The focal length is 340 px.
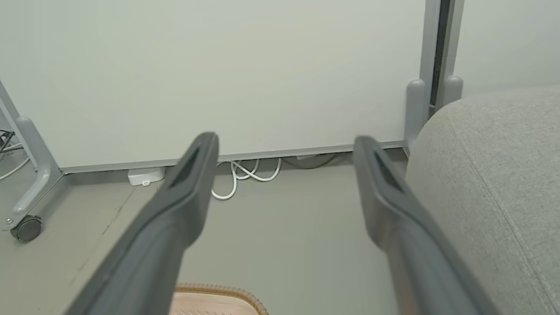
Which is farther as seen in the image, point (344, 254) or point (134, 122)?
point (134, 122)

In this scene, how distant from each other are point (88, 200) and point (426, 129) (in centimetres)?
87.9

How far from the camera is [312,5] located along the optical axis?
2.146ft

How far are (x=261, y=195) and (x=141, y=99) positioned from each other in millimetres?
372

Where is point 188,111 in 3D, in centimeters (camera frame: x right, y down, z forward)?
(-22.3, -11.2, 81.7)

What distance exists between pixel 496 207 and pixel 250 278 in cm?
49.3

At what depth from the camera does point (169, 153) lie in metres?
0.90

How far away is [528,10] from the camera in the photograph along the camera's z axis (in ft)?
2.07

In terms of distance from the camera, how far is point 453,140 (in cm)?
40.6

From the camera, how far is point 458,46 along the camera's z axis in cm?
68.9

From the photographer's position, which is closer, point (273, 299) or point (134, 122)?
point (273, 299)

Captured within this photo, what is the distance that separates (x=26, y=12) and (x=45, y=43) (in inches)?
2.79

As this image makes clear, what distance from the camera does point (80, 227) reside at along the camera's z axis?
0.86m

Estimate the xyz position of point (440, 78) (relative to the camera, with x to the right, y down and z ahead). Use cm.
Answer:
(36.2, -17.8, 74.1)

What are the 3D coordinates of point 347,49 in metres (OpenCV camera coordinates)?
(0.143, -0.233, 0.704)

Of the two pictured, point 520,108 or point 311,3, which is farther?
point 311,3

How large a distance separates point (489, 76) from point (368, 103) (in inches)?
10.78

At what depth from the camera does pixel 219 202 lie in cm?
86.8

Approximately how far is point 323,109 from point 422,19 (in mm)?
286

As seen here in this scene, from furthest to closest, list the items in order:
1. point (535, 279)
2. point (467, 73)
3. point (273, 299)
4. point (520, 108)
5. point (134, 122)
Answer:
1. point (134, 122)
2. point (467, 73)
3. point (273, 299)
4. point (520, 108)
5. point (535, 279)

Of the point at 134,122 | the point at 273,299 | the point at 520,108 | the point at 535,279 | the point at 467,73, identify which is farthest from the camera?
the point at 134,122

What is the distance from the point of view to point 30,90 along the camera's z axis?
80.4 centimetres

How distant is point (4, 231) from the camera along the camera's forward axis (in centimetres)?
88.9
